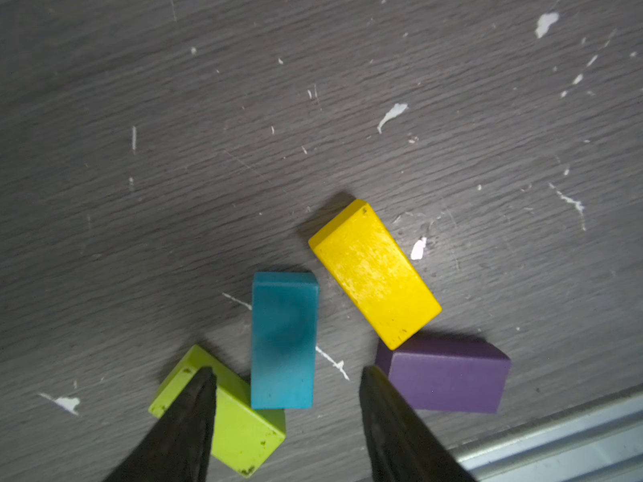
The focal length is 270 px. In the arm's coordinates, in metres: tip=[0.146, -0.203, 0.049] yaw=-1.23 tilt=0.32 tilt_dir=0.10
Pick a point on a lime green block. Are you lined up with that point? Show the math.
Lime green block: pixel (250, 432)
Going straight down, the gripper lands at: (278, 345)
Gap right in the picture ≈ -0.013 m
Gap up in the picture ≈ -0.043 m
Picture right, in the arm's axes = (cos(yaw), sin(yaw)) = (cos(-1.23), sin(-1.23)) = (0.334, -0.942)
Picture up, in the arm's axes = (-sin(yaw), cos(yaw)) = (0.942, 0.334)
Move = gap right × picture right + gap up × picture up = -0.013 × (0.334, -0.942) + (-0.043) × (0.942, 0.334) = (-0.045, -0.002) m
New position = tip + move = (0.146, -0.203) + (-0.045, -0.002) = (0.101, -0.205) m
Distance to move = √((-0.045)² + (-0.002)²) = 0.045 m
Lined up (within 0.02 m)? 0.045 ≥ 0.02, so no
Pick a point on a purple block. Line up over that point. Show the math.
Purple block: pixel (449, 375)
Going straight down, the gripper lands at: (278, 345)
Gap right in the picture ≈ 0.081 m
Gap up in the picture ≈ -0.018 m
Picture right, in the arm's axes = (cos(yaw), sin(yaw)) = (cos(-1.23), sin(-1.23)) = (0.334, -0.942)
Picture up, in the arm's axes = (-sin(yaw), cos(yaw)) = (0.942, 0.334)
Move = gap right × picture right + gap up × picture up = 0.081 × (0.334, -0.942) + (-0.018) × (0.942, 0.334) = (0.010, -0.082) m
New position = tip + move = (0.146, -0.203) + (0.010, -0.082) = (0.156, -0.285) m
Distance to move = √(0.010² + (-0.082)²) = 0.083 m
Lined up before the move (within 0.02 m)? 0.083 ≥ 0.02, so no
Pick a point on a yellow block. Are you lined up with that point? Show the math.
Yellow block: pixel (355, 246)
Going straight down, the gripper lands at: (278, 345)
Gap right in the picture ≈ 0.032 m
Gap up in the picture ≈ 0.042 m
Picture right, in the arm's axes = (cos(yaw), sin(yaw)) = (cos(-1.23), sin(-1.23)) = (0.334, -0.942)
Picture up, in the arm's axes = (-sin(yaw), cos(yaw)) = (0.942, 0.334)
Move = gap right × picture right + gap up × picture up = 0.032 × (0.334, -0.942) + 0.042 × (0.942, 0.334) = (0.050, -0.016) m
New position = tip + move = (0.146, -0.203) + (0.050, -0.016) = (0.196, -0.219) m
Distance to move = √(0.050² + (-0.016)²) = 0.052 m
Lined up (within 0.02 m)? 0.052 ≥ 0.02, so no
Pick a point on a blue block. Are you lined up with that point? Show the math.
Blue block: pixel (285, 293)
Going straight down, the gripper lands at: (278, 345)
Gap right in the picture ≈ 0.003 m
Gap up in the picture ≈ 0.022 m
Picture right, in the arm's axes = (cos(yaw), sin(yaw)) = (cos(-1.23), sin(-1.23)) = (0.334, -0.942)
Picture up, in the arm's axes = (-sin(yaw), cos(yaw)) = (0.942, 0.334)
Move = gap right × picture right + gap up × picture up = 0.003 × (0.334, -0.942) + 0.022 × (0.942, 0.334) = (0.022, 0.005) m
New position = tip + move = (0.146, -0.203) + (0.022, 0.005) = (0.168, -0.198) m
Distance to move = √(0.022² + 0.005²) = 0.023 m
Lined up (within 0.02 m)? 0.023 ≥ 0.02, so no
